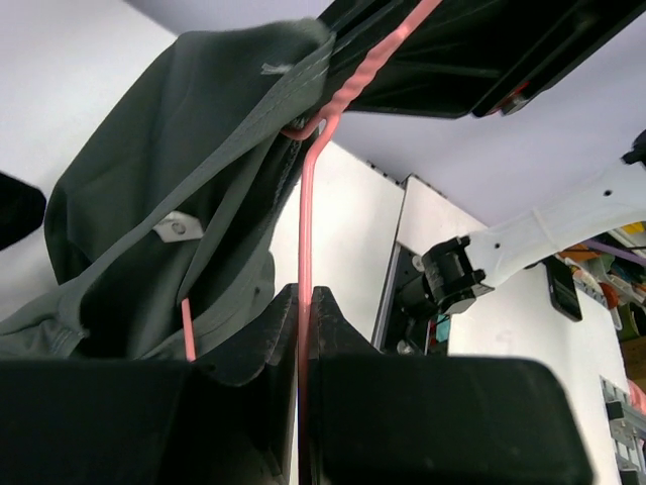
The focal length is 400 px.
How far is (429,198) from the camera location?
76.7 centimetres

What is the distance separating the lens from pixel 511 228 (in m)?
0.455

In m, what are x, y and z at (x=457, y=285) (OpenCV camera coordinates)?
(0.170, 0.045, 0.483)

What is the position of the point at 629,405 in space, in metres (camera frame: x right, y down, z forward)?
(0.573, 0.289, 0.720)

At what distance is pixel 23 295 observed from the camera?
367 mm

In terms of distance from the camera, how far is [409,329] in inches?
22.27

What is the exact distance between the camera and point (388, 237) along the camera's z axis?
0.656 m

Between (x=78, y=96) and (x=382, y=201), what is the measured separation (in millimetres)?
477

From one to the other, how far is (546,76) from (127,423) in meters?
0.161

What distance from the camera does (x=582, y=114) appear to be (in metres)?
0.614

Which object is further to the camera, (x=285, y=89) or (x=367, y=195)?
(x=367, y=195)

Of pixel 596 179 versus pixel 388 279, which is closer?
pixel 596 179

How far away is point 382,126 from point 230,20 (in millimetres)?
316

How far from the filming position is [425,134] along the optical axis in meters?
0.716

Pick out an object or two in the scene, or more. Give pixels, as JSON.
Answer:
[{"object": "hanger", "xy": [306, 221]}]

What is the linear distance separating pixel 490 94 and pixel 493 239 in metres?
0.356

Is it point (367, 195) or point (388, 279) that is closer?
point (388, 279)

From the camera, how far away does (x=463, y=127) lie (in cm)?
68.5
